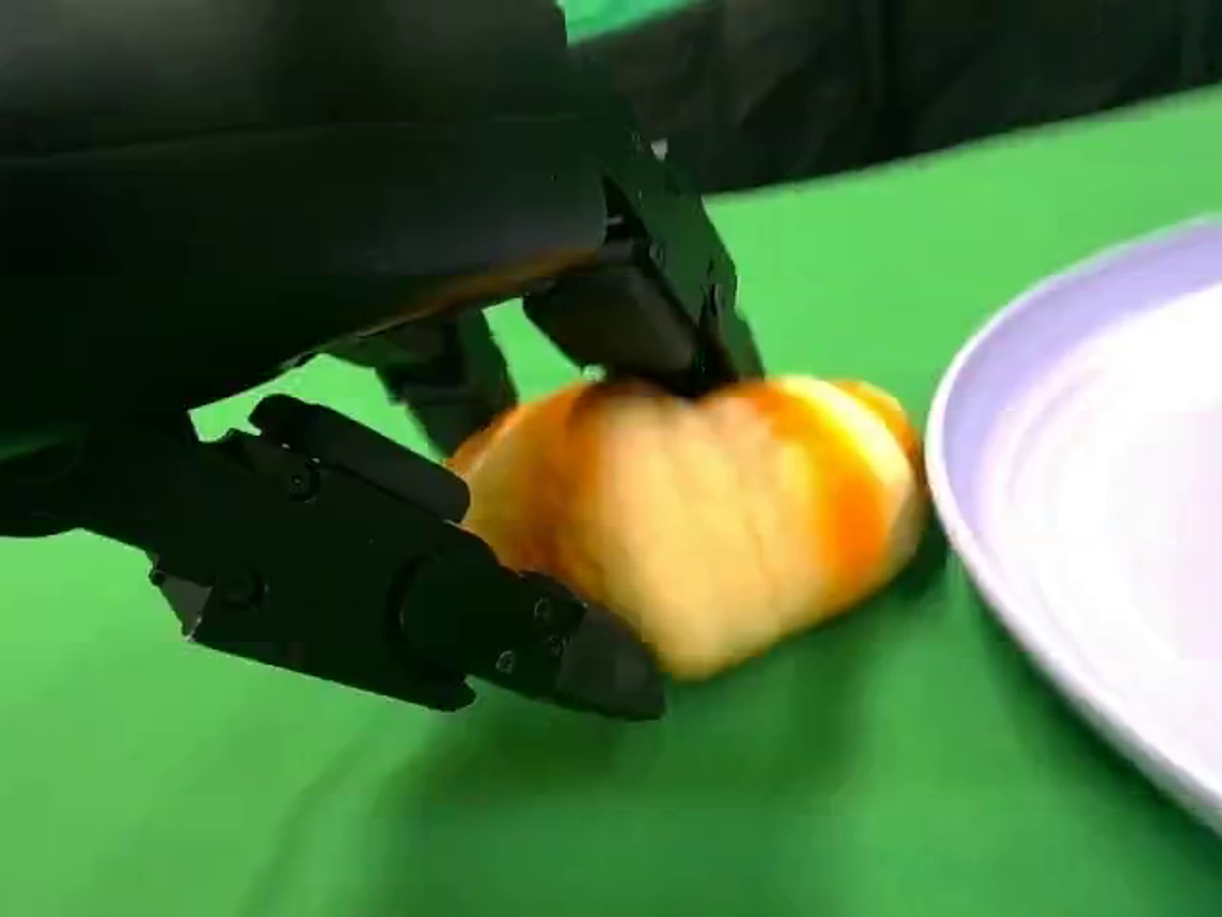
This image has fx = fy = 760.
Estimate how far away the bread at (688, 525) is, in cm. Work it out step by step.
True size ≈ 5.1 cm
Endpoints: (684, 400), (694, 678)
Size in the image = sqrt((694 - 684)^2 + (678 - 400)^2) = 278 px
Depth = focal length * true size / size in the image = 760 * 5.1 / 278 = 13.9 cm
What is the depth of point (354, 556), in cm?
9.8
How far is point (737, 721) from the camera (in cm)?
13.6
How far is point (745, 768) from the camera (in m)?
0.127
